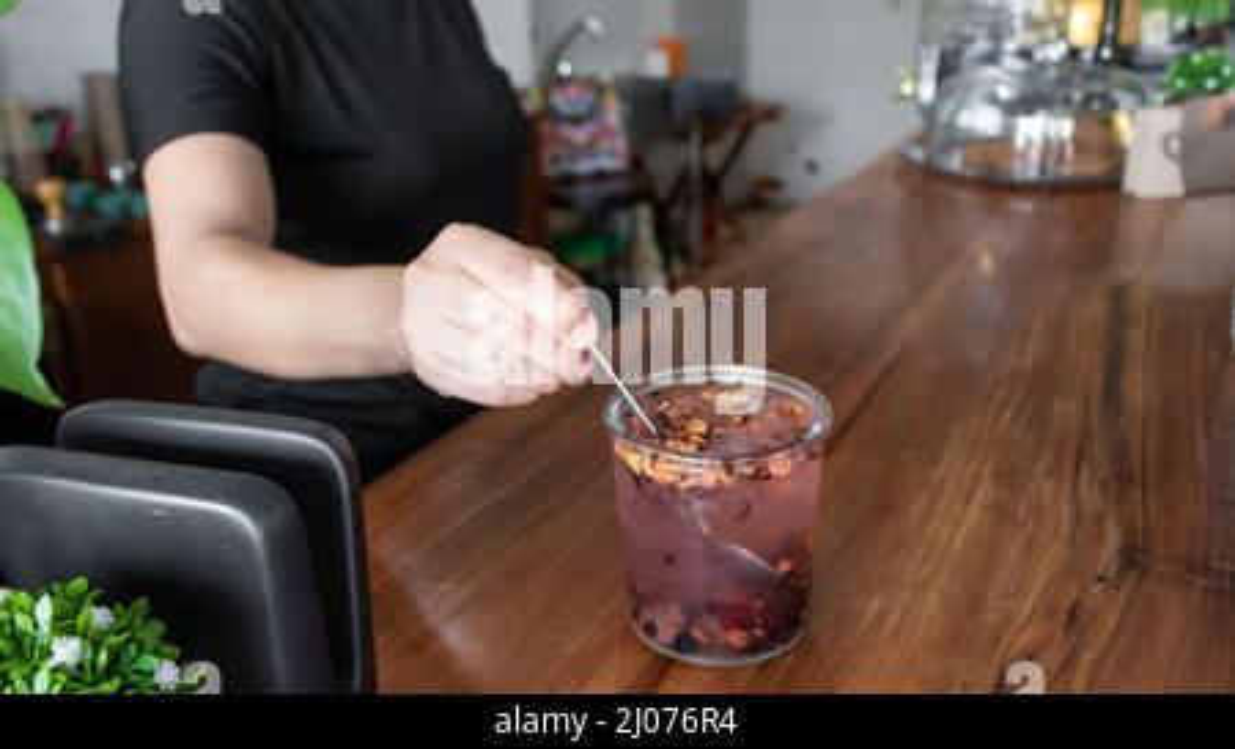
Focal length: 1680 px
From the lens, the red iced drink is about 70 centimetres away.
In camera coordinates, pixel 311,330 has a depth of 85 centimetres.
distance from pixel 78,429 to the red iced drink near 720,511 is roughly 26 centimetres
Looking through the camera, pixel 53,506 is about 61 centimetres away.
